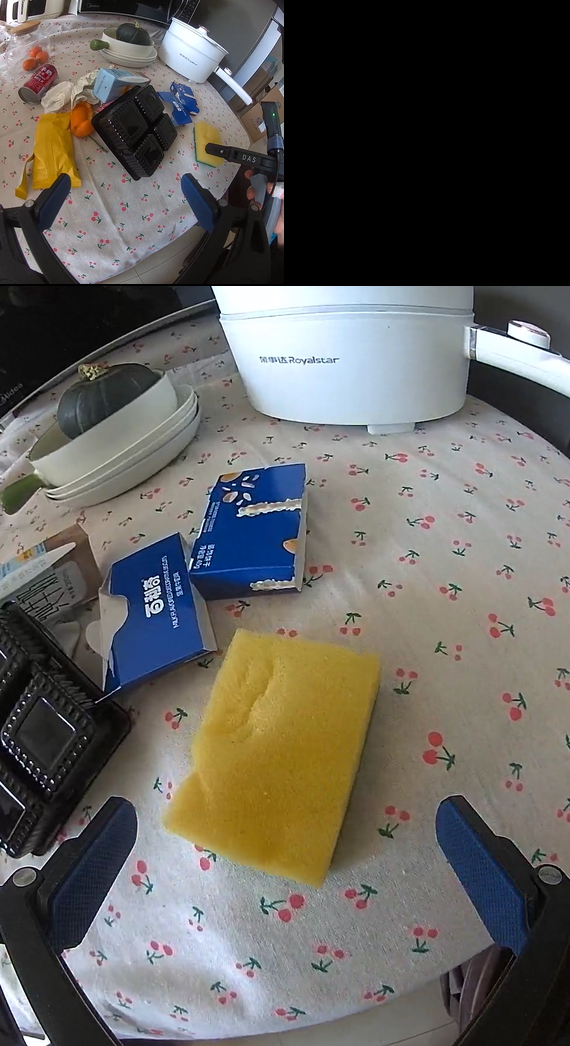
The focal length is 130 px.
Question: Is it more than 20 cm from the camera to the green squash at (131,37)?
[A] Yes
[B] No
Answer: A

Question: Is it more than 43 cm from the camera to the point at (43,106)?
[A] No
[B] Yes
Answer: A

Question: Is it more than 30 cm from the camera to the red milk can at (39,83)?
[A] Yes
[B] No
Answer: B

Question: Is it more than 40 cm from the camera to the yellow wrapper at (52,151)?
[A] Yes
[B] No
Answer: B

